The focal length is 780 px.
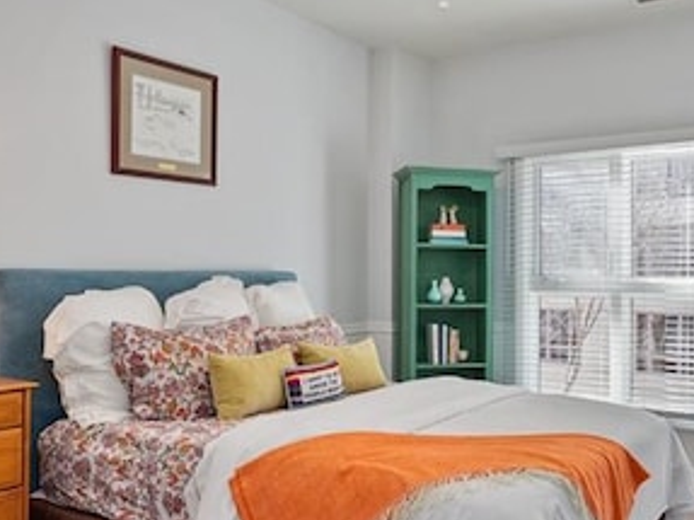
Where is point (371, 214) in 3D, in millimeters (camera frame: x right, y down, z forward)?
(175, -304, 5222)

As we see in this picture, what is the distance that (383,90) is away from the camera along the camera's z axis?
5.29 m

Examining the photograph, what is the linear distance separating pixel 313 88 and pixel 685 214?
94.6 inches

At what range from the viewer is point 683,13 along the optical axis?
4.46 meters

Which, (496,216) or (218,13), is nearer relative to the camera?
(218,13)

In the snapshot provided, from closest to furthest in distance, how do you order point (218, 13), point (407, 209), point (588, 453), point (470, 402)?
point (588, 453), point (470, 402), point (218, 13), point (407, 209)

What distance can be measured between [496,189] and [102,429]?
3.23 m

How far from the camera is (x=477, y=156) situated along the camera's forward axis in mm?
5422

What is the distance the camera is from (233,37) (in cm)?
431

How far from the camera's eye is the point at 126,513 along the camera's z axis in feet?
9.04

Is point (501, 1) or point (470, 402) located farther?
point (501, 1)

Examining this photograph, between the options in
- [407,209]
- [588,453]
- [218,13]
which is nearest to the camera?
[588,453]

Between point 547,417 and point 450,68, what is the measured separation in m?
3.36

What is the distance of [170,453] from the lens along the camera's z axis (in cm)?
266

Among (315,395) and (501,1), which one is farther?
(501,1)

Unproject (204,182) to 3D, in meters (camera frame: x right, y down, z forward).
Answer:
(-0.73, -0.40, 4.14)

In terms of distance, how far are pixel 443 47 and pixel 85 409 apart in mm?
3451

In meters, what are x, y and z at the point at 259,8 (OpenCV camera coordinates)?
(-0.48, -1.41, 4.47)

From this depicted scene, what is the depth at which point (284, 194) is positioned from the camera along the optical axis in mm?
4635

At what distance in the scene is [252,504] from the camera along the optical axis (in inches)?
90.7

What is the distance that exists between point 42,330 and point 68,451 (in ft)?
1.75

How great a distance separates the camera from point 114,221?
370cm

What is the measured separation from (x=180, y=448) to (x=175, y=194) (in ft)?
5.49
